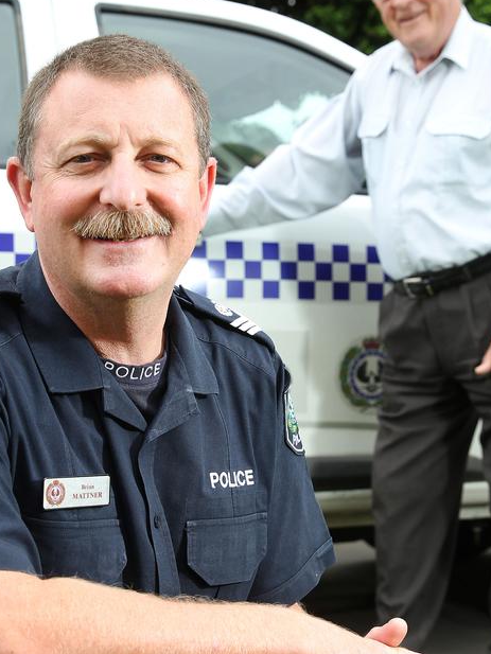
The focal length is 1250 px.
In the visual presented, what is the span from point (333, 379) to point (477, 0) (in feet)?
23.8

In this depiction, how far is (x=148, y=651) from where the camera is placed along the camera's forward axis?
4.29 ft

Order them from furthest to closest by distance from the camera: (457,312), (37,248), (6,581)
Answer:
(457,312), (37,248), (6,581)

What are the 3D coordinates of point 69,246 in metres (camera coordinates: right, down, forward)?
(-0.22, -0.10, 1.57)

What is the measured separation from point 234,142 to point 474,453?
109 cm

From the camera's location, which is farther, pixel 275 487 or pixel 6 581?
pixel 275 487

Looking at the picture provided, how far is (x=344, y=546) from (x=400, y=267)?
2.08 metres

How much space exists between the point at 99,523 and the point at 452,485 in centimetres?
189

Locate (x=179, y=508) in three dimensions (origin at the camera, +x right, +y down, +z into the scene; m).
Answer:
(-0.08, 0.23, 1.60)

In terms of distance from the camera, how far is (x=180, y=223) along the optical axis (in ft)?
5.33

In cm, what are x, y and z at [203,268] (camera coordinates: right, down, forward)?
(-10, -14, 307)

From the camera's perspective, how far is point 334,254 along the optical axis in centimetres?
327

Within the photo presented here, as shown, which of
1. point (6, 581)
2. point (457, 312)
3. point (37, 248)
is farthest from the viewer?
point (457, 312)

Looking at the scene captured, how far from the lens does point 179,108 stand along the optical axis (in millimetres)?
1601

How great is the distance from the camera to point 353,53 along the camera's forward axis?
348 cm

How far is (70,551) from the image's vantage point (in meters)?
1.49

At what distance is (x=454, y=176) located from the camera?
2996 millimetres

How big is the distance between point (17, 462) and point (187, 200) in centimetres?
40

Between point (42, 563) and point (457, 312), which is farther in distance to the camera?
point (457, 312)

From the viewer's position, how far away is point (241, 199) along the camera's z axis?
309 centimetres

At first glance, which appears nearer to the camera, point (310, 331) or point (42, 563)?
point (42, 563)

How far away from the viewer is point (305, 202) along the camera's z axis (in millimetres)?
3166

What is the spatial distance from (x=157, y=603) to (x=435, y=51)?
2.11 metres
